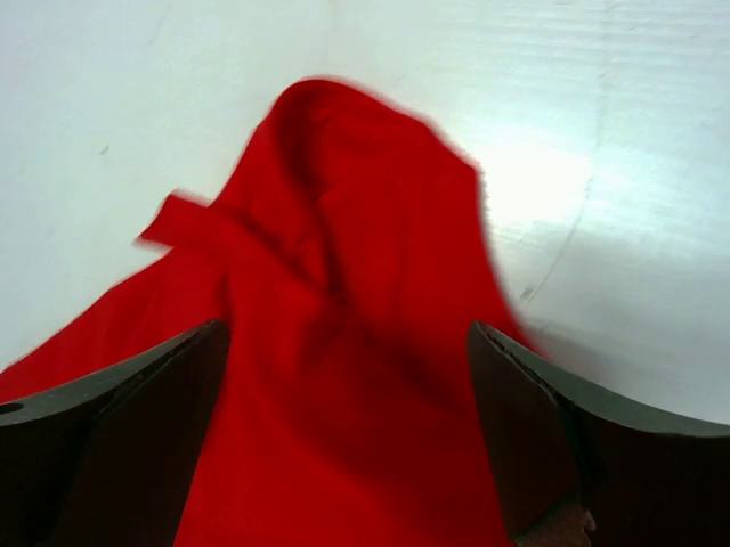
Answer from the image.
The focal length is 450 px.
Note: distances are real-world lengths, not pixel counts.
The Euclidean distance from the point at (587, 391) to the point at (460, 89) measures 141 millimetres.
Measured in 3D, the distance from the point at (67, 165) to the point at (609, 113) is 316 millimetres.
Between the point at (587, 391) and the point at (460, 89), the greater distance from the camera belongs to the point at (460, 89).
Looking at the point at (387, 92) and the point at (708, 307), the camera sits closer to the point at (708, 307).
Of the point at (67, 165) and the point at (318, 89), the camera is closer to the point at (318, 89).
The distance from the camera to the point at (609, 113) is 164 millimetres.
Going straight from the point at (708, 307) to the point at (318, 89) covers 182 millimetres.
